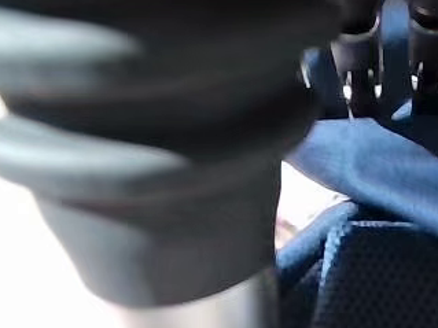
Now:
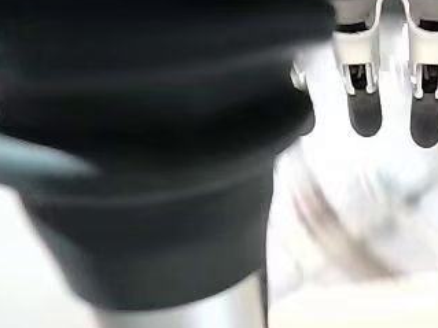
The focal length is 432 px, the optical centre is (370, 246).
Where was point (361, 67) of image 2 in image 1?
moved
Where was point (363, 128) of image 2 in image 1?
moved
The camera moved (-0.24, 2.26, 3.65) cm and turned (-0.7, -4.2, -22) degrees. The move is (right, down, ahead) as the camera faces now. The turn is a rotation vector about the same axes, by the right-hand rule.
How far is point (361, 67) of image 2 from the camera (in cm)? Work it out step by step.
Match in image 1: it moved, so can't triangulate
Estimated depth ≈ 16.0 cm
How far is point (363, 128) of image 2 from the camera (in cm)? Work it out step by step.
Match in image 1: it moved, so can't triangulate
Estimated depth ≈ 18.3 cm
